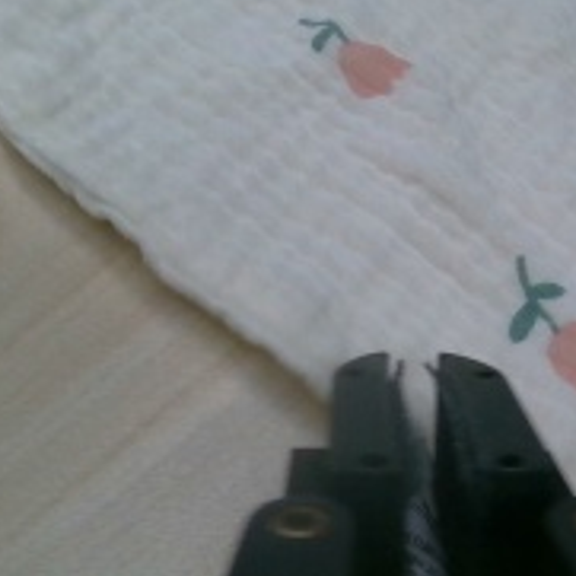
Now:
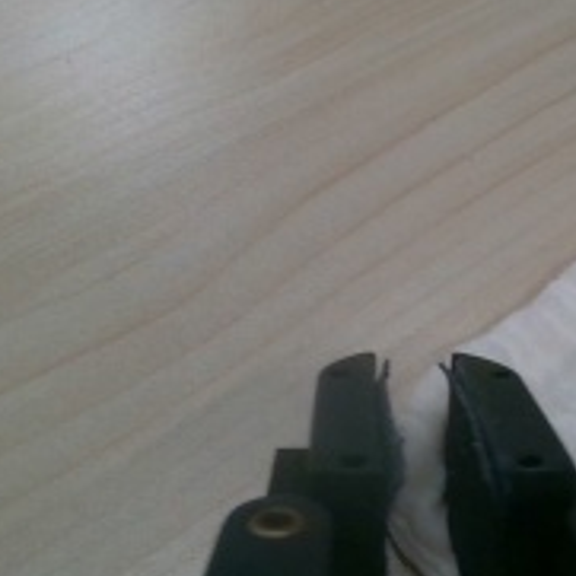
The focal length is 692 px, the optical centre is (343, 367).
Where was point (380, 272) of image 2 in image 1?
out of view
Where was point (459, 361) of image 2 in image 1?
on the gripper
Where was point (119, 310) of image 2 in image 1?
out of view
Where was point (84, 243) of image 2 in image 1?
out of view
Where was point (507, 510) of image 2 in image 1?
on the gripper
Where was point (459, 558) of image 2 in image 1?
on the gripper
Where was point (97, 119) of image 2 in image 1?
out of view
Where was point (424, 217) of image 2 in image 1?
out of view
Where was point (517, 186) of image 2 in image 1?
out of view
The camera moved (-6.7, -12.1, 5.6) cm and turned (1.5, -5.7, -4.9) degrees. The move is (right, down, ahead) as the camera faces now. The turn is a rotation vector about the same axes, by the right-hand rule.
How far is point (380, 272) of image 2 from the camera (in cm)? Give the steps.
Same point in image 1: out of view, so can't triangulate
Depth ≈ 13.0 cm
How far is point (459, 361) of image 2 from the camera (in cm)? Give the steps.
Same point in image 1: it moves with the camera, so can't triangulate
Depth ≈ 9.7 cm
